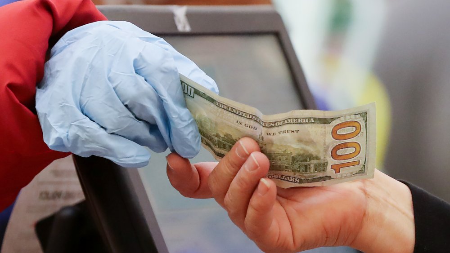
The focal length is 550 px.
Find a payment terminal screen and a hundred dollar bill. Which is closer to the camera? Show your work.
Payment terminal screen: at (244, 69), depth ~ 69.6 cm
Hundred dollar bill: at (289, 138), depth ~ 40.3 cm
Depths: 40.3 < 69.6
Answer: hundred dollar bill
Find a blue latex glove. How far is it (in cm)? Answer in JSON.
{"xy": [117, 95], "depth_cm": 38.2}
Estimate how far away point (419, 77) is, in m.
0.94
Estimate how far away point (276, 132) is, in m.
0.40
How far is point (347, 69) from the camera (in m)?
1.01
